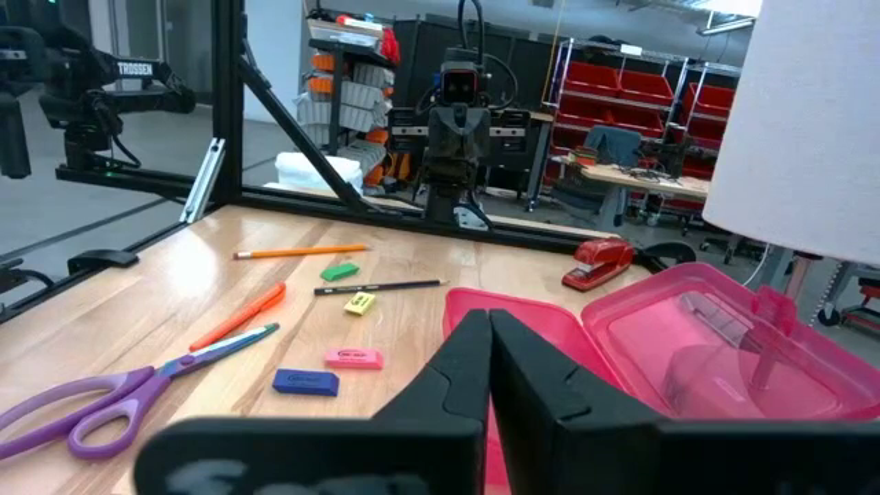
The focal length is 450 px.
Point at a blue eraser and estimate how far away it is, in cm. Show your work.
Location: (294, 380)
Endpoints: (274, 380), (338, 384)
Apparent span = √((338 - 274)² + (384 - 380)²) = 64 px
True span ≈ 4.9 cm
Distance = focal length × true span / apparent span = 450 × 4.9 / 64 = 34.5 cm
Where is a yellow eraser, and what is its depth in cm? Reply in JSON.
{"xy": [359, 304], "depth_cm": 48.3}
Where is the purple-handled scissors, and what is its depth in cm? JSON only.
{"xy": [135, 387], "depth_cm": 31.4}
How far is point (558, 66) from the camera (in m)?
4.213
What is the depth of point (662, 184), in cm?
238.4
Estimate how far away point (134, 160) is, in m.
0.781
